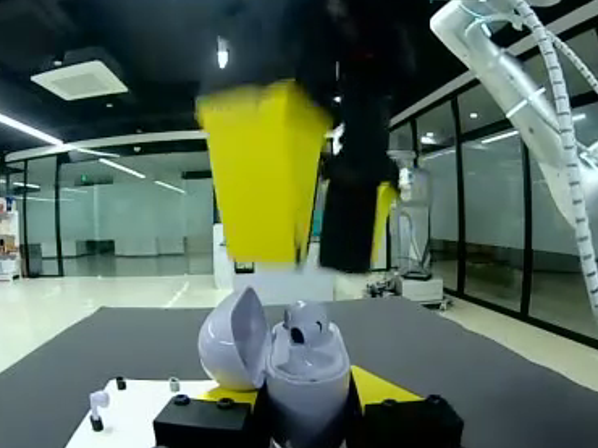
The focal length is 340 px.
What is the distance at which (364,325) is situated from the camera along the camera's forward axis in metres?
0.530

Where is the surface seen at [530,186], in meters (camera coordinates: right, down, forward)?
(1.995, -0.351, 2.444)

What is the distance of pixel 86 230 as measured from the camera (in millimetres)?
4671

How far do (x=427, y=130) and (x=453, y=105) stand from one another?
23.83 inches

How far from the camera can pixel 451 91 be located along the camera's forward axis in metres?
3.389

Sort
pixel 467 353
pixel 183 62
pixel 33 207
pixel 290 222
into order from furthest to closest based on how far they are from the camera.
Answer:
1. pixel 33 207
2. pixel 183 62
3. pixel 467 353
4. pixel 290 222

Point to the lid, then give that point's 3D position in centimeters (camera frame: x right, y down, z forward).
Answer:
(233, 343), at (-1.9, 3.3, 9.0)

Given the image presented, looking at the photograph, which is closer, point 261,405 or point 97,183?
point 261,405

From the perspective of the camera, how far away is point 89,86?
3.288m

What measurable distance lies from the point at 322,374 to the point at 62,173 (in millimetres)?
6232

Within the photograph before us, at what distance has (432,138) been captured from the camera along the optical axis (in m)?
3.950

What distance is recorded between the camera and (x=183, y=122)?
4.980 m

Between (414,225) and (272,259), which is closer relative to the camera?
(272,259)

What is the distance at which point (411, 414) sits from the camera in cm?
7.8

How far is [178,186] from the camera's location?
489.7cm

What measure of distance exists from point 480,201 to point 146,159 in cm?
469.4

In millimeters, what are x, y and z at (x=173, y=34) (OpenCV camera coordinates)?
(-1303, -1946, 2944)

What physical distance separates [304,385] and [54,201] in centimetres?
615.9
